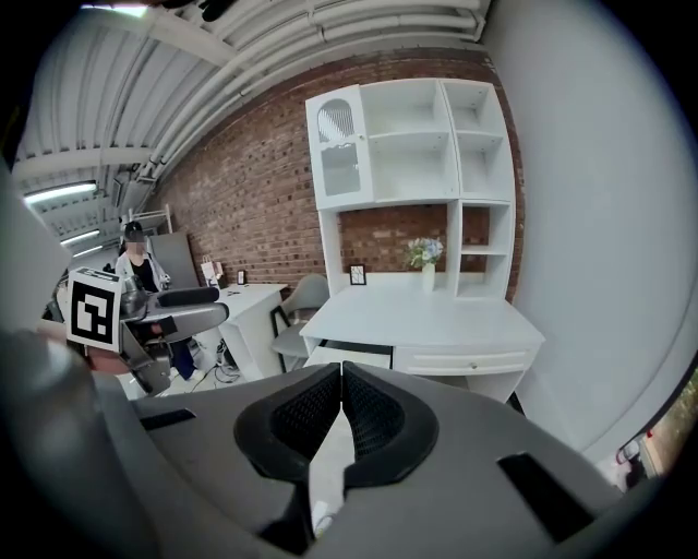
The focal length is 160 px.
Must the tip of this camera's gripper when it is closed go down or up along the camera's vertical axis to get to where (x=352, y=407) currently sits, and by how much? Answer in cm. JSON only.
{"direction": "down", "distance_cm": 2.9}

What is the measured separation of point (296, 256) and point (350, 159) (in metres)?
0.840

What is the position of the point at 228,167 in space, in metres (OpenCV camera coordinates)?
(-1.119, -1.056, 1.176)

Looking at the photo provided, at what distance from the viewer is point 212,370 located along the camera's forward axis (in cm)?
131.1

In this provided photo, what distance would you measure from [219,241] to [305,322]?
4.160 ft

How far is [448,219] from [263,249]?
4.706 feet

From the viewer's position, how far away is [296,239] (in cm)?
125.4

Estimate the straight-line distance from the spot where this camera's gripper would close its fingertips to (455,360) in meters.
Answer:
0.620

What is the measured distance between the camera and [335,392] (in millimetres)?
95

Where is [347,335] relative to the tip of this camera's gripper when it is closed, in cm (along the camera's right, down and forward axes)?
(0.6, 16.5, 52.0)

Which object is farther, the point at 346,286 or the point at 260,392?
the point at 346,286

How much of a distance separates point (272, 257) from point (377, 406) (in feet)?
4.876

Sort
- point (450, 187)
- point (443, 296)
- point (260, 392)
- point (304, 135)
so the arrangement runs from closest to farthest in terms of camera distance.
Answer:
point (260, 392) < point (450, 187) < point (443, 296) < point (304, 135)

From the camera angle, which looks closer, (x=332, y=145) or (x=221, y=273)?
(x=332, y=145)

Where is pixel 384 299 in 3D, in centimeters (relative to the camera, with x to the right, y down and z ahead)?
(20.1, 10.8, 88.8)

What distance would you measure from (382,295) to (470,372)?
22.94 inches

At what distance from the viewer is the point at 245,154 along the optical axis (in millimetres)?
1096

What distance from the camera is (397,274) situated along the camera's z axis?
3.446 feet

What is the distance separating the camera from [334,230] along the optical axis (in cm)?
101.0

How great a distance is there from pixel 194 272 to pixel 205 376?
1330mm

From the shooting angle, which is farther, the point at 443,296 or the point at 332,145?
the point at 443,296

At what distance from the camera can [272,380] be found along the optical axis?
7.8cm

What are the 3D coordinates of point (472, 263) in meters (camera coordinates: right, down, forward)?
(0.842, -0.110, 0.956)

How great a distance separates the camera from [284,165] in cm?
106.7

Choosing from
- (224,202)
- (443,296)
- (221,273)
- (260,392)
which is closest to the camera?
(260,392)

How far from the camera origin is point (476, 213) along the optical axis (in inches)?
33.58

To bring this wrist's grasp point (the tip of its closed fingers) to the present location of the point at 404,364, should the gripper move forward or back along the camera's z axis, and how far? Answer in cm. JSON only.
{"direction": "forward", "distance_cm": 46.6}
